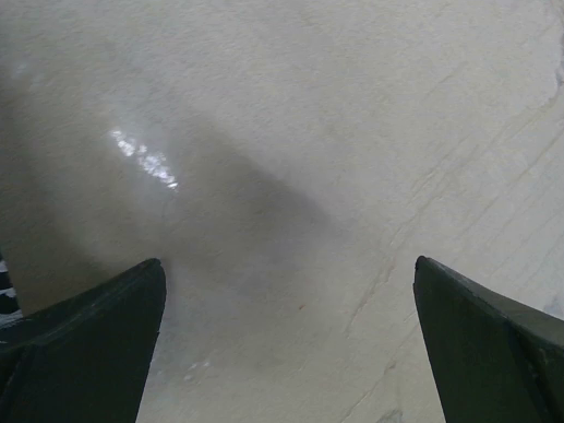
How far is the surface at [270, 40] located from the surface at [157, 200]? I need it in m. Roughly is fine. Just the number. 0.07
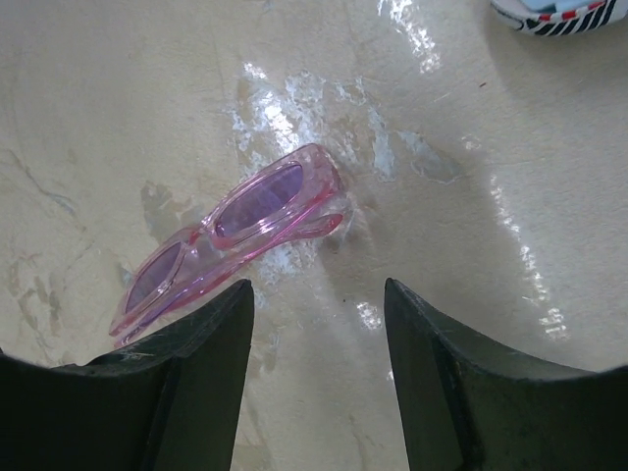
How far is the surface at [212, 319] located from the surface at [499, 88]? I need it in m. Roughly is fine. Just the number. 0.14
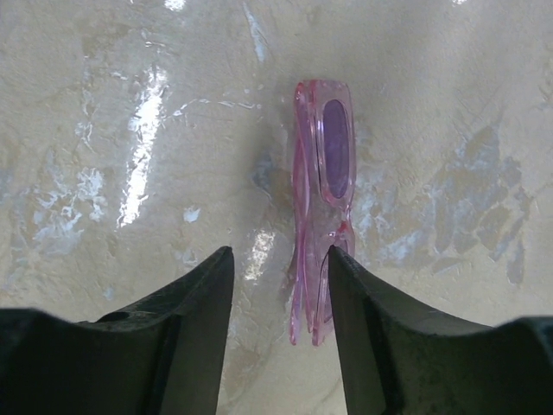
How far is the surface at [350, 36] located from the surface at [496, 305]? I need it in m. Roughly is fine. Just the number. 0.21
